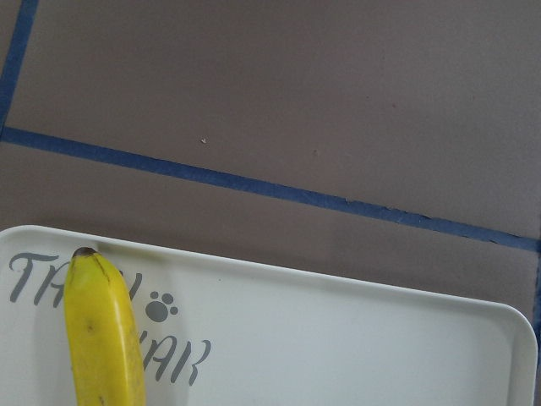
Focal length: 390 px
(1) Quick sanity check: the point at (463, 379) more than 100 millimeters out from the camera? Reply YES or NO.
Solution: YES
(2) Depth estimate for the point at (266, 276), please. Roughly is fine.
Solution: Close to 263 millimeters.
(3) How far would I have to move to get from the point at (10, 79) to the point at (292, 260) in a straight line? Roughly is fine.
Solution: Best guess: 217 millimeters.
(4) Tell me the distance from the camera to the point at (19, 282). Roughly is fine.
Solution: The camera is 238 millimeters from the point at (19, 282).
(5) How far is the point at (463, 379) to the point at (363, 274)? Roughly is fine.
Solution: I'd say 106 millimeters.
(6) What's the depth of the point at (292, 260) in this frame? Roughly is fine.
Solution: 270 millimeters, roughly.
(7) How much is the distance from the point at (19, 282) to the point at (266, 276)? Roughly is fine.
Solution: The distance is about 152 millimeters.
